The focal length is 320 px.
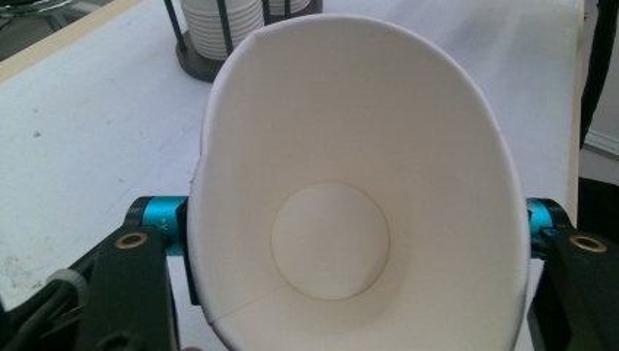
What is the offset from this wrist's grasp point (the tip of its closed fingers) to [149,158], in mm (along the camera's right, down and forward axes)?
(-141, -21, 145)

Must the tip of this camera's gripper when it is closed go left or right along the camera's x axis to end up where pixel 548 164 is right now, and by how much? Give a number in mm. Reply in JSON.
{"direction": "right", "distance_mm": 188}

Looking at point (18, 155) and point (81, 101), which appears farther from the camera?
point (81, 101)

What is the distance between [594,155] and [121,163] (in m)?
1.30

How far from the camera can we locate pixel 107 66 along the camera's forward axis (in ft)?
1.07

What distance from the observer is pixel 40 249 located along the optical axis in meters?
0.21

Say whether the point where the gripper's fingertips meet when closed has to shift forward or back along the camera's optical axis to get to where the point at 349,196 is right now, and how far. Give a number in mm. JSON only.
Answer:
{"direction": "forward", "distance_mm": 19}

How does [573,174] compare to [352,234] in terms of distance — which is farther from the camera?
[573,174]

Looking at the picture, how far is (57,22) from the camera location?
1024 millimetres

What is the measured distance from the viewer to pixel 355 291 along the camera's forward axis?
12.0cm

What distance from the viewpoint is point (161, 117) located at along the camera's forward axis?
285 mm

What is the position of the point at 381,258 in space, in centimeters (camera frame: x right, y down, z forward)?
(2.8, 3.2, 12.3)

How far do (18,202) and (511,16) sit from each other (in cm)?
54.4

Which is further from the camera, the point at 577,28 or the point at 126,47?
the point at 577,28

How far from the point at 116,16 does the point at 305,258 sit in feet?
1.37

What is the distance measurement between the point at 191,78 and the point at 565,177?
1.133ft

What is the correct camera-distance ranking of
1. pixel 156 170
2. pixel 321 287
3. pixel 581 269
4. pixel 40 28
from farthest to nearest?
1. pixel 40 28
2. pixel 156 170
3. pixel 321 287
4. pixel 581 269

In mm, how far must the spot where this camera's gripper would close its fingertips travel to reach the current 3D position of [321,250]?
27

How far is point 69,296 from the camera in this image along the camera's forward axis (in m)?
0.06

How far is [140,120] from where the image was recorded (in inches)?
11.14

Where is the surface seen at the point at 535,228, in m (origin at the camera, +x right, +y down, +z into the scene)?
(0.058, 0.014, 0.081)

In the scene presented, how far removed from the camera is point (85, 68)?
32.6cm

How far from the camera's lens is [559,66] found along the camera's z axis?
0.34m

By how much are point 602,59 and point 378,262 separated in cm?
50.8

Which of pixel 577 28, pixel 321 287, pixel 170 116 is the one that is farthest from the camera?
pixel 577 28

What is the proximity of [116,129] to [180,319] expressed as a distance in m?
0.18

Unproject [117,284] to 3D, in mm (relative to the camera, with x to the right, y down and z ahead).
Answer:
(-35, 20, 57)
